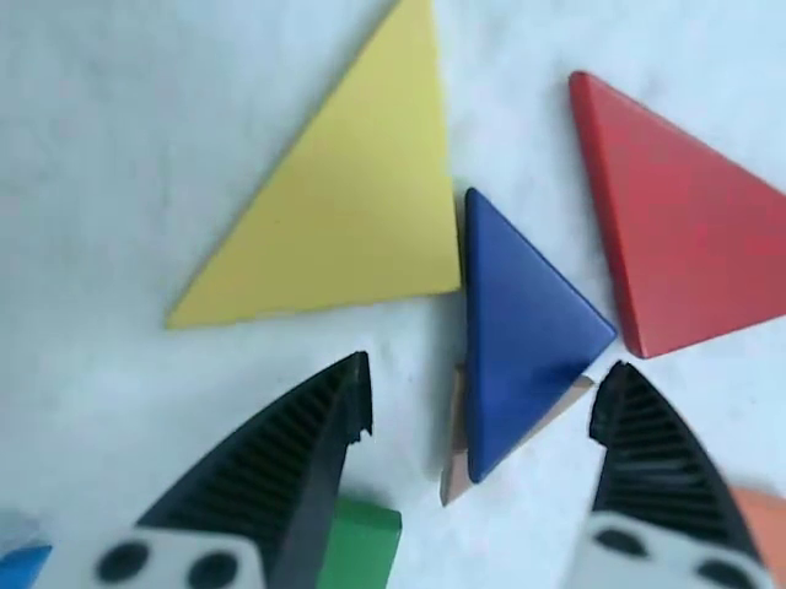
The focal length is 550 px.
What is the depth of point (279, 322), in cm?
13.6
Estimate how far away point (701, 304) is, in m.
0.131
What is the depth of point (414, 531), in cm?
15.0
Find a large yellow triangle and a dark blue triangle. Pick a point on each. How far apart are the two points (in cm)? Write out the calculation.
Large yellow triangle: pixel (350, 207), depth ≈ 12.6 cm
Dark blue triangle: pixel (523, 327), depth ≈ 12.6 cm
Difference in the image plane ≈ 4.8 cm
Depth difference = 12.6 - 12.6 = 0.0 cm
Straight-line distance = √(difference in the image plane² + depth difference²) = √(4.8² + 0.0²) = 4.8 cm
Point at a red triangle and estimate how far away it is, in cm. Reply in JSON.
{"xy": [676, 257], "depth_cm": 12.9}
